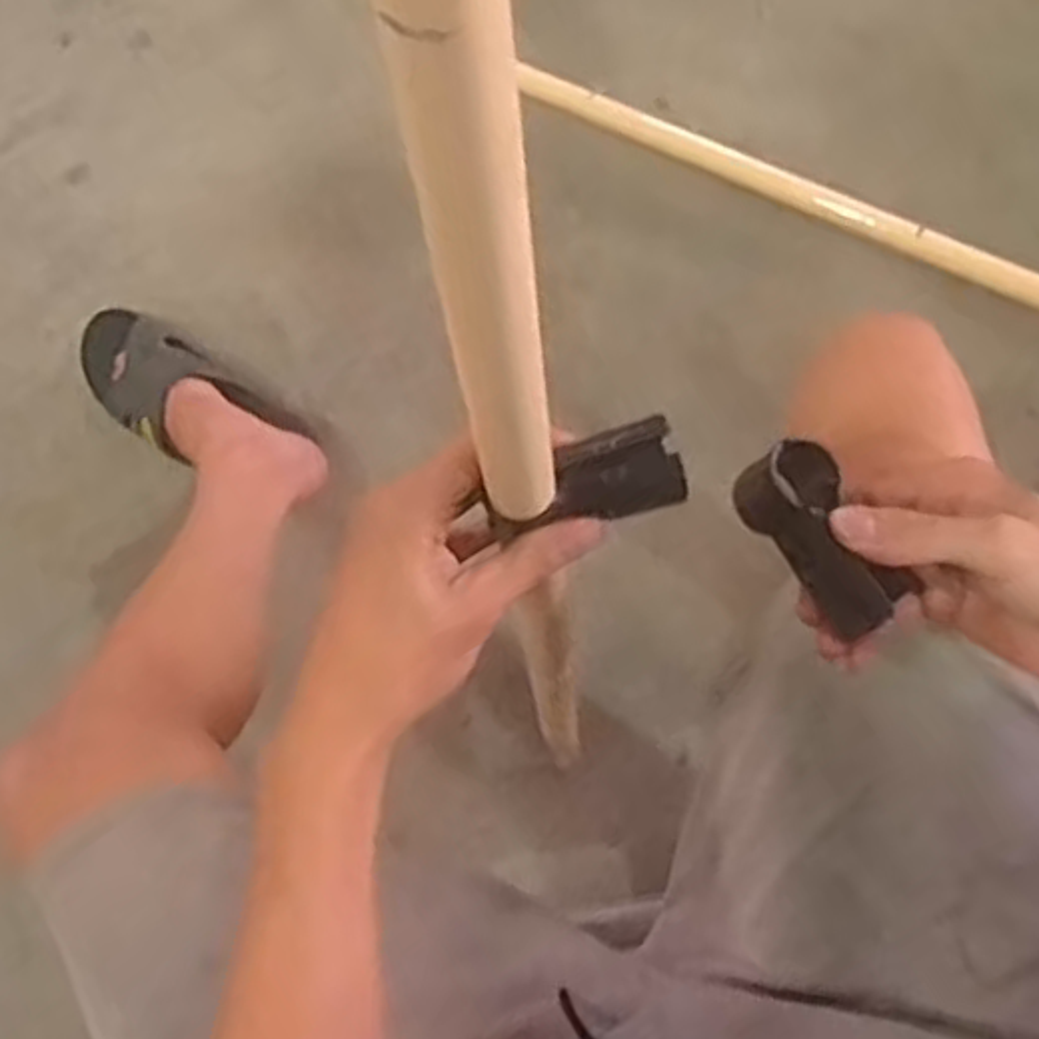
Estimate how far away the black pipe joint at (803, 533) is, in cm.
48.9
